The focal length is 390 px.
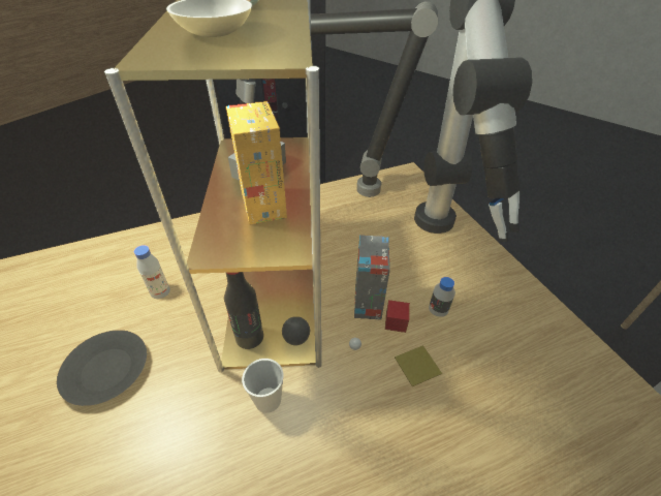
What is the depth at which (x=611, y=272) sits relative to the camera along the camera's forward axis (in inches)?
80.70

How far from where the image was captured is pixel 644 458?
2.223 ft

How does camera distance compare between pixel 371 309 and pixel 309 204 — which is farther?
pixel 371 309

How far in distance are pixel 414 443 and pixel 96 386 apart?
609mm

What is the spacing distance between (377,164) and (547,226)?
1.648 m

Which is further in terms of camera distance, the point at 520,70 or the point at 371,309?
the point at 371,309

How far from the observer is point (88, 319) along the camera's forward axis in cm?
87.3

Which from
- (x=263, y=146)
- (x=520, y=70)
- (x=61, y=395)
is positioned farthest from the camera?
(x=61, y=395)

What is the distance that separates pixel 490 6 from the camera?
28.19 inches

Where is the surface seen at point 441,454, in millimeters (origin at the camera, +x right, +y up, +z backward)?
(193, -357, -679)

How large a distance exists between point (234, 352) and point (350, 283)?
1.036 feet

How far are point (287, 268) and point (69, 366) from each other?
52.7cm

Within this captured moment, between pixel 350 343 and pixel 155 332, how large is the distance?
424 millimetres

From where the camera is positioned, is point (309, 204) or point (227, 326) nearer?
point (309, 204)

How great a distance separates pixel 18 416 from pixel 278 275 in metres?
0.562

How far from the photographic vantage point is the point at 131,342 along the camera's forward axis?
81.6 cm

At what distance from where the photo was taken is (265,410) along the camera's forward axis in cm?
71.6

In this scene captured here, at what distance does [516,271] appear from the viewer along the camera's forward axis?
3.254 feet

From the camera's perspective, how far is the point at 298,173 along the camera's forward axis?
2.533 ft

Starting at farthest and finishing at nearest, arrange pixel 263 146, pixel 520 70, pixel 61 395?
1. pixel 61 395
2. pixel 520 70
3. pixel 263 146

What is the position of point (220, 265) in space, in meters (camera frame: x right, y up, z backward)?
(-0.166, -0.026, -0.591)

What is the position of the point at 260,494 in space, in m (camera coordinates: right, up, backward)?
(-0.113, -0.398, -0.633)

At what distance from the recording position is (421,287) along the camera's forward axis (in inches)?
37.38
